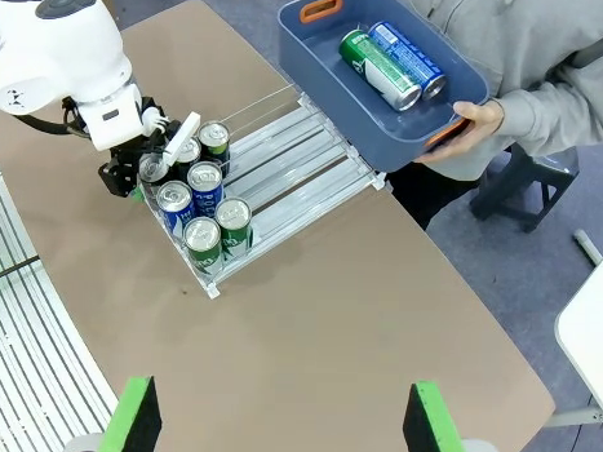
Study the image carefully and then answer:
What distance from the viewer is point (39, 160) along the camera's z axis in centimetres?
81.8

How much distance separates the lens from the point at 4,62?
1.431 feet

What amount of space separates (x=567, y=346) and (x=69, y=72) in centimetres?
92.7

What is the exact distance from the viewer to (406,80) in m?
0.634

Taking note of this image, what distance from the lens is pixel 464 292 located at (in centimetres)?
78.9

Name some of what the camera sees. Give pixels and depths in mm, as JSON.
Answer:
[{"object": "green can", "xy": [377, 65], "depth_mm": 644}, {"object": "blue can", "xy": [411, 58], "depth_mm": 638}]

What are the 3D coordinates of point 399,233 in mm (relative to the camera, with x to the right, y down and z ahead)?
(176, 11, 824)

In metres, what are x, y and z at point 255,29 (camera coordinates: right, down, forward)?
(-0.220, -0.985, 2.173)

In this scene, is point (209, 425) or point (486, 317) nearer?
point (209, 425)

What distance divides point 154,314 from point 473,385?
549mm

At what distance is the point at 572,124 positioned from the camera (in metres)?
0.609

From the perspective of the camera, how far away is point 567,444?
1548mm

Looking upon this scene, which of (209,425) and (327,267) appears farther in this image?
(327,267)

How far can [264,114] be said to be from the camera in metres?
0.901

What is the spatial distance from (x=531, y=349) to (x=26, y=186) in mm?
1826

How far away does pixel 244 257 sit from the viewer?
768 millimetres

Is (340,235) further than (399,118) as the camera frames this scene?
Yes

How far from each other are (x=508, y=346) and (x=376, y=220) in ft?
1.089
